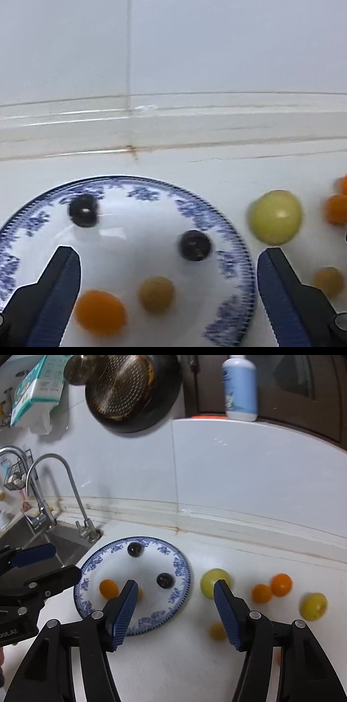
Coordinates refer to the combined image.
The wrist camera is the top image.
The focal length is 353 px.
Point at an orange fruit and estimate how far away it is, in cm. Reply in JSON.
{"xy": [102, 312], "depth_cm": 22.1}
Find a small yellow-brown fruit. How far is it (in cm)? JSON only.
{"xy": [156, 295], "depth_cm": 24.1}
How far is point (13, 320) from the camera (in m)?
0.076
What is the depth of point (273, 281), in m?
0.102
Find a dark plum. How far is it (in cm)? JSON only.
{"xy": [84, 210], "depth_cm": 29.8}
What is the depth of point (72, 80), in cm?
35.3
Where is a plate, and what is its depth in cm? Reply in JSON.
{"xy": [233, 268], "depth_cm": 27.5}
